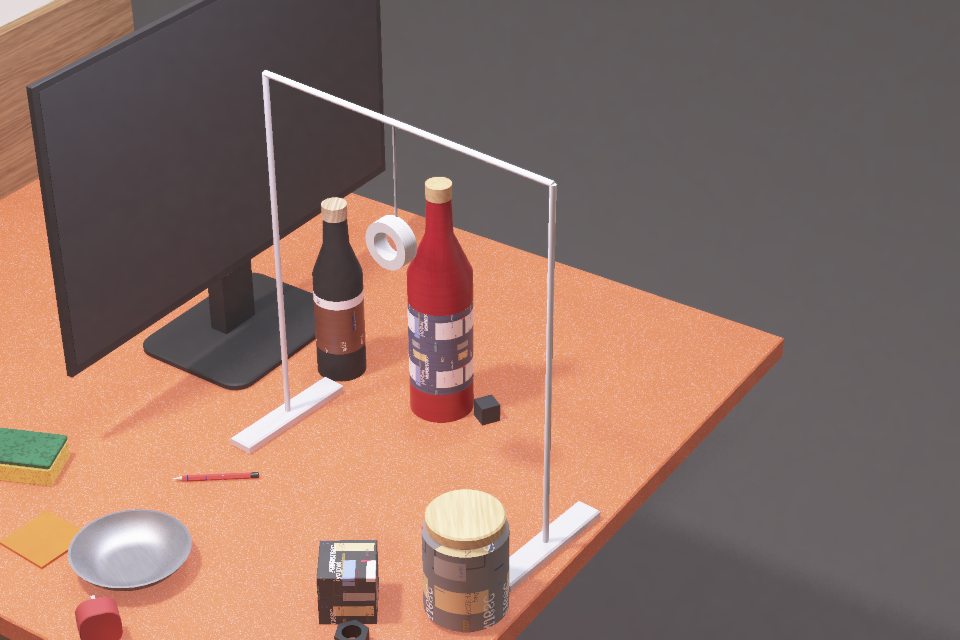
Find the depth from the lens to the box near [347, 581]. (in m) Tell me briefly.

The depth is 1.99 m.

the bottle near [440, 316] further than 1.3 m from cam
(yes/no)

Yes.

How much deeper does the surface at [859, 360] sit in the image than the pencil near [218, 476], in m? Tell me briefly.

Looks like 1.55 m.

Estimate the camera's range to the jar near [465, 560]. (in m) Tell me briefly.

Maybe 1.96 m.

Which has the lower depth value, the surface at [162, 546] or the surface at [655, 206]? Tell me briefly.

It's the surface at [162, 546].

